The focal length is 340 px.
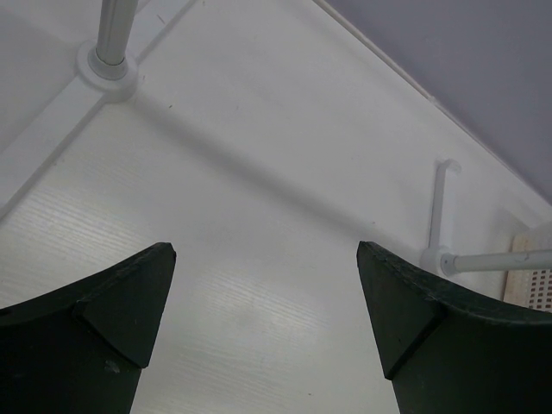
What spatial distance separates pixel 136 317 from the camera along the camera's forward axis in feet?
0.37

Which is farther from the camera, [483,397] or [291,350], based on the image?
[291,350]

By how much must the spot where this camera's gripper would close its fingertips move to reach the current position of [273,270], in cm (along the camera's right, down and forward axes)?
(0.0, 5.4, 25.5)

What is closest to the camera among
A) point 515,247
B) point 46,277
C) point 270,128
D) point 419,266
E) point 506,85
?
point 46,277

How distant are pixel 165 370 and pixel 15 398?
297 millimetres

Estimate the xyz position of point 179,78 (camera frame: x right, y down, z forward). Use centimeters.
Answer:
(-11.6, -15.7, 39.4)

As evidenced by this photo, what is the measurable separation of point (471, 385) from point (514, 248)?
0.71m

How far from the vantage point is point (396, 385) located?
10.7 centimetres

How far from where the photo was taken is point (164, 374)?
32.8cm

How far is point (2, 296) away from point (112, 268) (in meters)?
0.25

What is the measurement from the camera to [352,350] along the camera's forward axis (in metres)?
0.43

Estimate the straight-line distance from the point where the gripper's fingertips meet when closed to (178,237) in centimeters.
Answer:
23.3

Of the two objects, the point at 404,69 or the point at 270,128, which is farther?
the point at 404,69

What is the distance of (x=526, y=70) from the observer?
53.1cm

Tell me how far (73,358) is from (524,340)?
0.09m

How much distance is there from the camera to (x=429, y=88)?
622 millimetres

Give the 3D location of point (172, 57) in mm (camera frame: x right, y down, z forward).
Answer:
(-124, -182, 394)

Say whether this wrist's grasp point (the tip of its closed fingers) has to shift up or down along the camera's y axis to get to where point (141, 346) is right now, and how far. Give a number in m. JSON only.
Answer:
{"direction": "down", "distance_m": 0.030}

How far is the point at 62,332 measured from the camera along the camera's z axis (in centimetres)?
7.4

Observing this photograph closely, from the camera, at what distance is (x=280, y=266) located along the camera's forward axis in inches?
16.13

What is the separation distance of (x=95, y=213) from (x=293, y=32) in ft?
1.21

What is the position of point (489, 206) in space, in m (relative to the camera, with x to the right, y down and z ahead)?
(0.406, -0.010, 0.643)

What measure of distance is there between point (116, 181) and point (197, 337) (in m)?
0.18

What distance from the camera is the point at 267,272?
40.0 cm

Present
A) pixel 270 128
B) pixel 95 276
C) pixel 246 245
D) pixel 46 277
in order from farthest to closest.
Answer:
1. pixel 270 128
2. pixel 246 245
3. pixel 46 277
4. pixel 95 276

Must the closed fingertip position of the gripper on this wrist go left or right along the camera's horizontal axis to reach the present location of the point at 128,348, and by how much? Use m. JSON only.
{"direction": "left", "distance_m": 0.042}

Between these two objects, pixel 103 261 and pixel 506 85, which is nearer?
pixel 103 261
